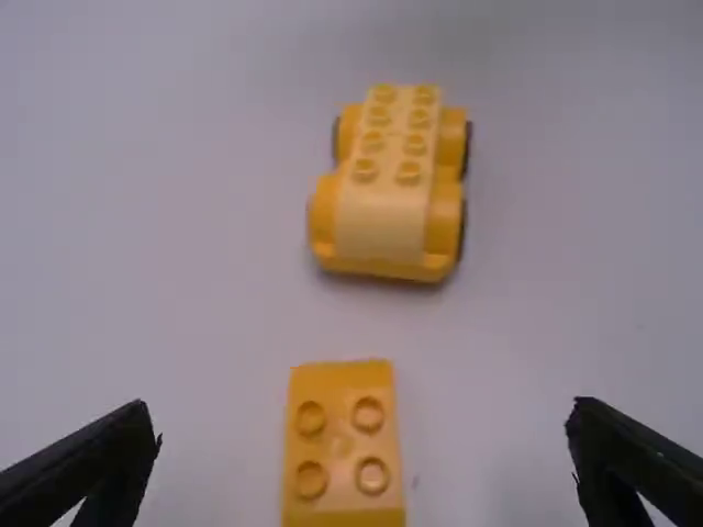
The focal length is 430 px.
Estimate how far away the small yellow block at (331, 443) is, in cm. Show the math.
Physical span ≈ 3.2 cm
Edges: (283, 443), (399, 443)
Apparent span = 399 - 283 = 116 px
Depth = focal length · physical span / apparent span = 430 · 3.2 / 116 = 11.9 cm
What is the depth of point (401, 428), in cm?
13.9
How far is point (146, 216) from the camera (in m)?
0.20
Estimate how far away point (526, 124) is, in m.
0.23
